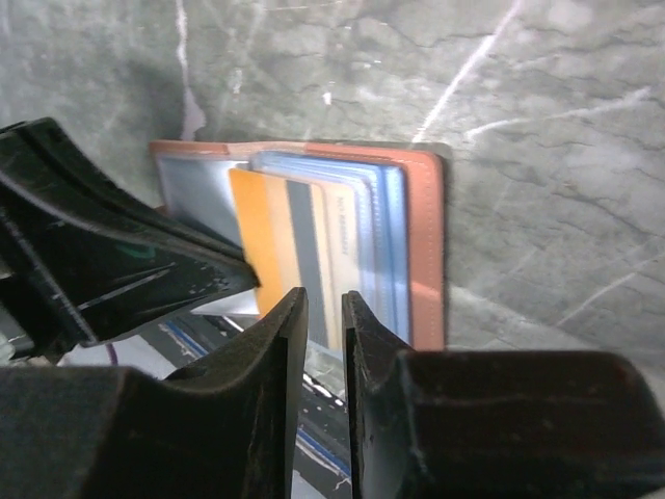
> I want the depth gap: how far behind the spot at [539, 335] is the spot at [62, 261]? Report lengths in centimeters. Just the number.
3.5
> I want the depth gap: how far behind the spot at [474, 41] is the spot at [222, 156]? Report lengths in centimeters. Just the number.
7.2
> I want the depth gap: how far behind the spot at [297, 131] is the spot at [165, 309]? Report lengths in centimeters. Just the number.
3.4
> Can you tell how far the spot at [376, 312] is from the camera? Report lengths in centimeters. Just the number.
17.0
